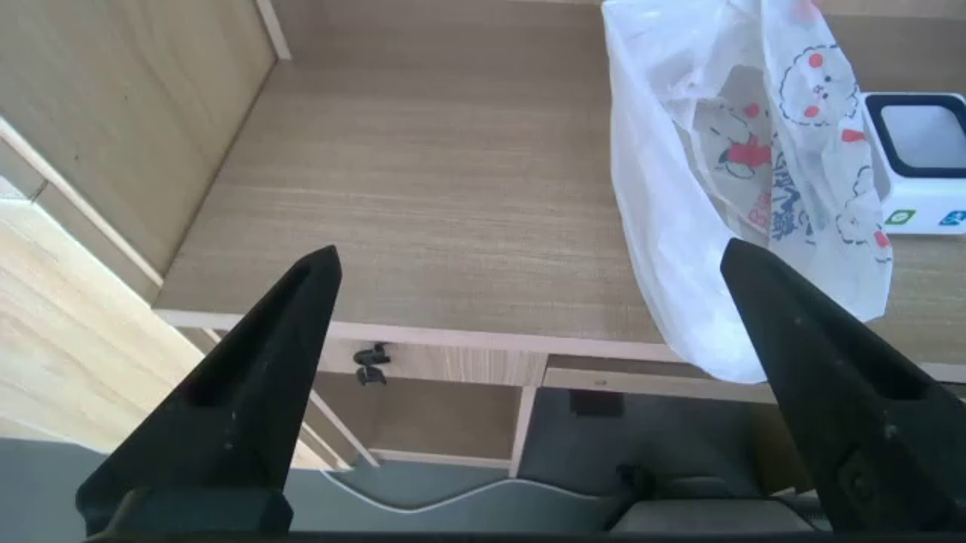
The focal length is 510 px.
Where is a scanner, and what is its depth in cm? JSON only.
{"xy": [924, 151], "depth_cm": 41.5}
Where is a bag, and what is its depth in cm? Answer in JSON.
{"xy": [740, 166], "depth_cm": 48.4}
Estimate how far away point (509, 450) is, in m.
0.923
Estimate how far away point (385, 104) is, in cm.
53.5
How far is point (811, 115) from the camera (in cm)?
42.7
